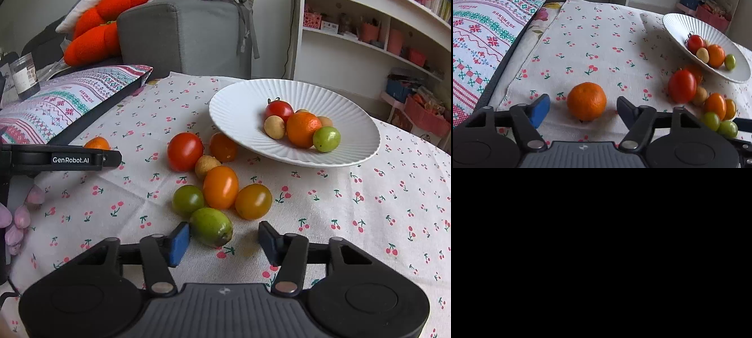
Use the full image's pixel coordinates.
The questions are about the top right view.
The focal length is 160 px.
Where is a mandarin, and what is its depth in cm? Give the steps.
Location: (586, 101)
Endpoints: (568, 111), (604, 93)
Span in the image = sqrt((604 - 568)**2 + (111 - 93)**2) = 40 px
Real span ~ 3.8 cm
Depth = focal length * real span / span in the image = 160 * 3.8 / 40 = 15.2 cm
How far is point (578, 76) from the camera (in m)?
0.20
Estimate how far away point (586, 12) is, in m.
0.33
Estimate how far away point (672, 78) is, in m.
0.17
